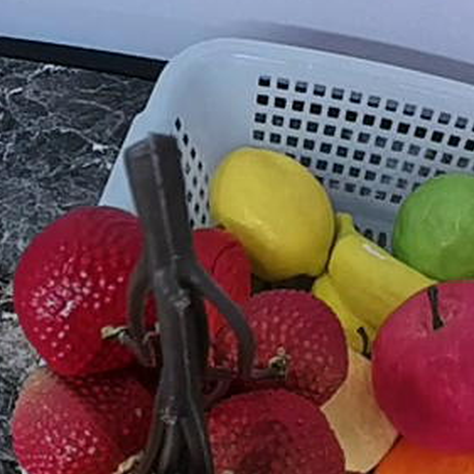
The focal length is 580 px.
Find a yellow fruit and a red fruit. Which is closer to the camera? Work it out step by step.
Yellow fruit: at (269, 201), depth ≈ 31.2 cm
Red fruit: at (78, 429), depth ≈ 10.7 cm
Depths: 10.7 < 31.2
Answer: red fruit
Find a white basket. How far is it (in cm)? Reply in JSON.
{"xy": [370, 125], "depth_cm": 31.6}
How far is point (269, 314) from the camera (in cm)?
13.7
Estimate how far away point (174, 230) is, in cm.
7.8
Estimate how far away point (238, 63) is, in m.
0.310
